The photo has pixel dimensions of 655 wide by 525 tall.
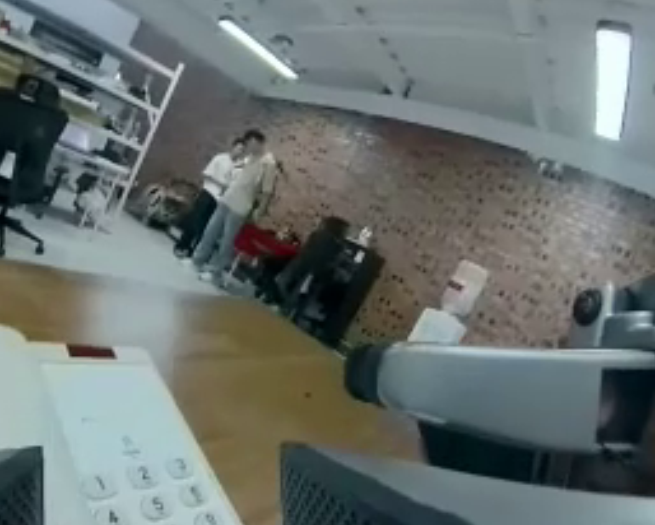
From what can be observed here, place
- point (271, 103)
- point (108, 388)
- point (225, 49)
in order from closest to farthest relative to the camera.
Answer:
point (108, 388) → point (225, 49) → point (271, 103)

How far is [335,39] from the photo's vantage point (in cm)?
361.5

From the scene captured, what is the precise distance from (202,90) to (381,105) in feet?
10.10

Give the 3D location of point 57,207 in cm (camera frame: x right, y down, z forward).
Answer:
(-271.3, -57.8, 323.4)

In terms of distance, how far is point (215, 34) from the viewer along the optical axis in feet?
13.00

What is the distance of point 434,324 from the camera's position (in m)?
3.10

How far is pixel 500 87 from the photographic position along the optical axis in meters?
3.46

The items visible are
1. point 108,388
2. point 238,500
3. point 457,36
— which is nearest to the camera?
point 108,388

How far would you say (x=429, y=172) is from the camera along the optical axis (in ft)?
12.52

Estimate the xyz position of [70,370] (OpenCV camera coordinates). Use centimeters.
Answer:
(-15.2, 7.1, 19.5)

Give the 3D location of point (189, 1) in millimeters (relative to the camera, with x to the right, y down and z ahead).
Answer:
(-1249, -2818, 3431)

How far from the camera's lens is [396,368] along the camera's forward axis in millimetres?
129

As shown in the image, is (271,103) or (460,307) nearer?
(460,307)

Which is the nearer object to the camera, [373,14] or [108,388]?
[108,388]

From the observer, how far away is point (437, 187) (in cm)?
375.7

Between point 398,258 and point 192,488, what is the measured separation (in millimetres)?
3663

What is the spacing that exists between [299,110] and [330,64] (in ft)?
2.22

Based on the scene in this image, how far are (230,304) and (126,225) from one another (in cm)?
412.5

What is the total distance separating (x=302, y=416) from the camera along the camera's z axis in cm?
50.2

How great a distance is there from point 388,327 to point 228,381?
3.33 m

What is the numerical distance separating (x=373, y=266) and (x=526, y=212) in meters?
1.39

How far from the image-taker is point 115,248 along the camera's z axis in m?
3.14

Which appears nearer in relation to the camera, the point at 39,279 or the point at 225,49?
the point at 39,279
